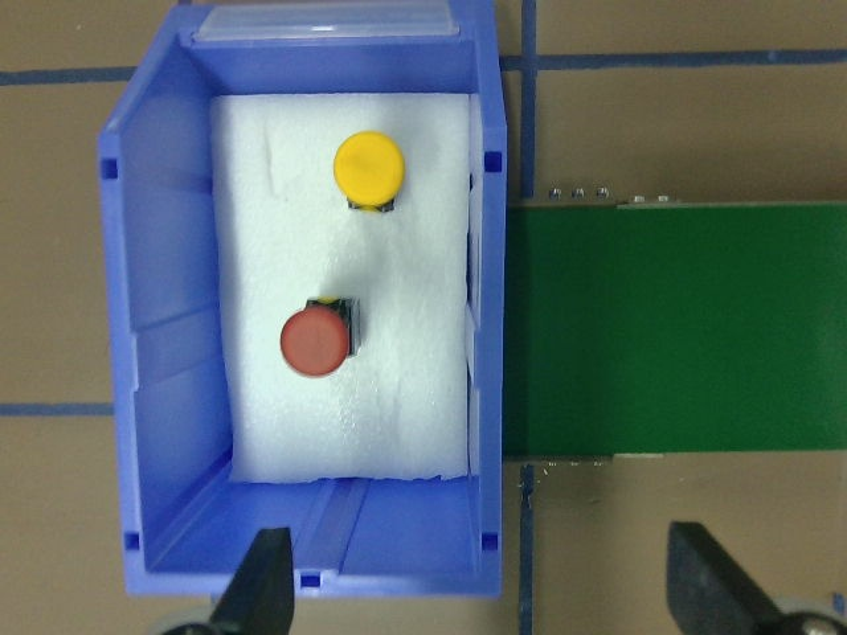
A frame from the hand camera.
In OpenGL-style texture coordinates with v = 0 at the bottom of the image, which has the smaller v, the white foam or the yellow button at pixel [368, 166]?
the white foam
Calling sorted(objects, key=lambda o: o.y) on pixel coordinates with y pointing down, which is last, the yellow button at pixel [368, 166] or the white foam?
the white foam
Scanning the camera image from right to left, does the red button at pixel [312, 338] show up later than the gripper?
yes
